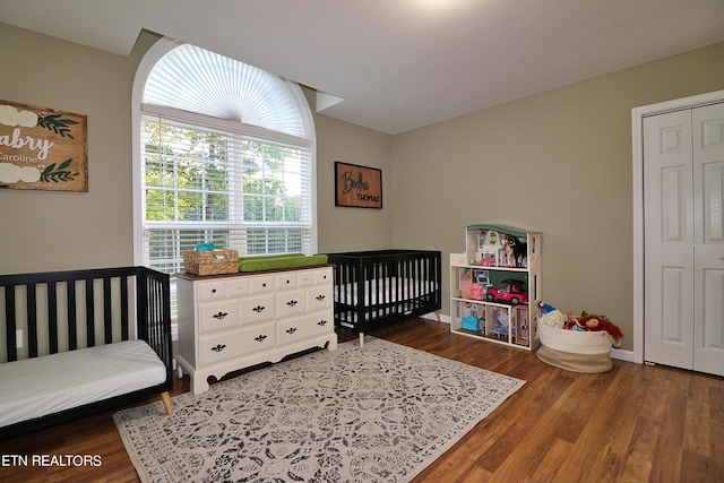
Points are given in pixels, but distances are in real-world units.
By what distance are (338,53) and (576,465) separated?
9.06ft

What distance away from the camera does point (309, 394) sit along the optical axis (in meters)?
2.18

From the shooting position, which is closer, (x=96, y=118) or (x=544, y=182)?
(x=96, y=118)

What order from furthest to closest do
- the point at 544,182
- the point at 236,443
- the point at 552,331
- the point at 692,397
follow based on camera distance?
the point at 544,182
the point at 552,331
the point at 692,397
the point at 236,443

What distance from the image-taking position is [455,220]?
382cm

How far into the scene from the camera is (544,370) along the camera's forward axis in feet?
8.34

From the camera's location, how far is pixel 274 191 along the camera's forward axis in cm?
330

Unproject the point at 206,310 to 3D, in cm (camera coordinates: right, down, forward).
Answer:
(-103, 46, 223)

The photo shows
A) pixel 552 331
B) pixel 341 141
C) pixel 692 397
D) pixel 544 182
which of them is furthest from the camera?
pixel 341 141

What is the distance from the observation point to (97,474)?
58.6 inches

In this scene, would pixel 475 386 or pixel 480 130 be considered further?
pixel 480 130

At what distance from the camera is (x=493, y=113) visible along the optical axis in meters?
3.46

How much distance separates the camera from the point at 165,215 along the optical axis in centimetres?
263

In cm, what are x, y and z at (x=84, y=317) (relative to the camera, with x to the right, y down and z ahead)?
(-187, 51, 227)

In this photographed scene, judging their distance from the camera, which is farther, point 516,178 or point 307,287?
point 516,178

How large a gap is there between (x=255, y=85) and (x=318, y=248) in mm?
1702

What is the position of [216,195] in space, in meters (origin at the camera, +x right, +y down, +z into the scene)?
(-1.25, -0.40, 2.90)

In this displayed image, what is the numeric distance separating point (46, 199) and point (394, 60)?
8.28 feet

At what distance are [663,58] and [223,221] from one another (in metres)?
3.70

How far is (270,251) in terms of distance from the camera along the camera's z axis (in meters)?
3.32

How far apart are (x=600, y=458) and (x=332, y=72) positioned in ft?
9.68

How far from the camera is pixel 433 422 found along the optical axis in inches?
72.7

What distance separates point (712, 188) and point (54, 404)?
4.13 metres
